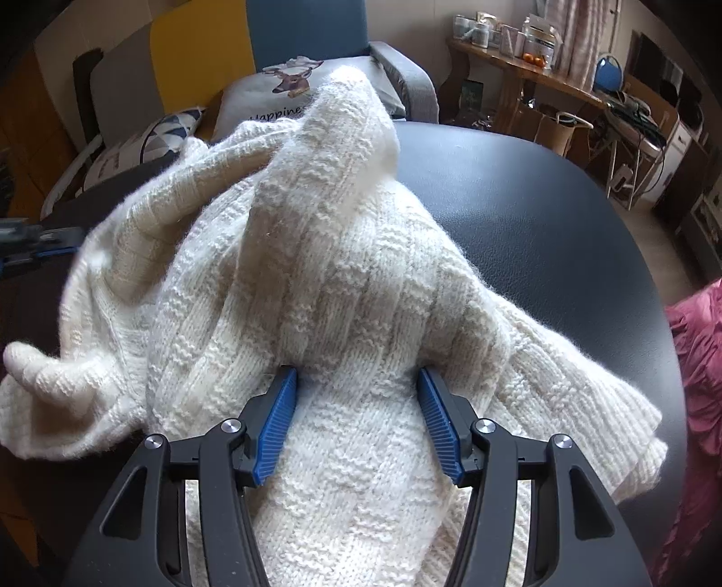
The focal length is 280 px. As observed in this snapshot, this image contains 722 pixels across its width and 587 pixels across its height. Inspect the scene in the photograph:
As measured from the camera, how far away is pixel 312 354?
0.376 feet

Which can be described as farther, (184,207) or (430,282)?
(184,207)

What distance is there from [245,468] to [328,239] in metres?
0.089

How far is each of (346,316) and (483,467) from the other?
7.6 centimetres

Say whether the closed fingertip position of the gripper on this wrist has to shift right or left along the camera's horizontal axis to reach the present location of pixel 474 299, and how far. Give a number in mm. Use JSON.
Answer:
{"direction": "right", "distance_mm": 50}

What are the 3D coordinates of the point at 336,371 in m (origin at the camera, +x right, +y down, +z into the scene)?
(-0.008, 0.029, 0.114)

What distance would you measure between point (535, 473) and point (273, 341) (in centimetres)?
11.3

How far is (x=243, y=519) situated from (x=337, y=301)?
8.6 centimetres

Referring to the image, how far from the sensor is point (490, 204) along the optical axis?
19.7 cm

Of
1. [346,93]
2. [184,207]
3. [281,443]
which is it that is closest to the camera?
[281,443]

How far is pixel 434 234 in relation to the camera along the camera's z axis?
4.69 inches

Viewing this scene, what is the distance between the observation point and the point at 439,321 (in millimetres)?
114

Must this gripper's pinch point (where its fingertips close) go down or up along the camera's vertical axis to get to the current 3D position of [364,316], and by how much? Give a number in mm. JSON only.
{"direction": "up", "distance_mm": 31}

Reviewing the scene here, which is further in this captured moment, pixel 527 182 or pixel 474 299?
pixel 527 182

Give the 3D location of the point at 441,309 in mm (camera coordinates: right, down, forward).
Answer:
(37, 3, 113)

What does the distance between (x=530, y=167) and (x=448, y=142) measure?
94 mm

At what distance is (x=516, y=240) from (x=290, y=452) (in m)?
0.197

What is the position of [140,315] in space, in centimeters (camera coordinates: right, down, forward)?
(-15.9, 1.0, 16.1)

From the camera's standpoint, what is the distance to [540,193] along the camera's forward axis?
205 millimetres

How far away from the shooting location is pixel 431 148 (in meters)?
0.240

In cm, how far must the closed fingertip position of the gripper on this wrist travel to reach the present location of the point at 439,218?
13.0

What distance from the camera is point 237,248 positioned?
12.9cm

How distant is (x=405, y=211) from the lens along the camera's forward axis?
12.3 centimetres

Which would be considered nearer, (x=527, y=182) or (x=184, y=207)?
(x=184, y=207)

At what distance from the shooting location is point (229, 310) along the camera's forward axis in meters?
0.119

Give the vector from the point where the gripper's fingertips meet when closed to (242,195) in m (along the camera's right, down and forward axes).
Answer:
(-0.071, -0.104, 0.026)

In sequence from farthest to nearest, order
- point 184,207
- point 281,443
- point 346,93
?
point 184,207
point 346,93
point 281,443
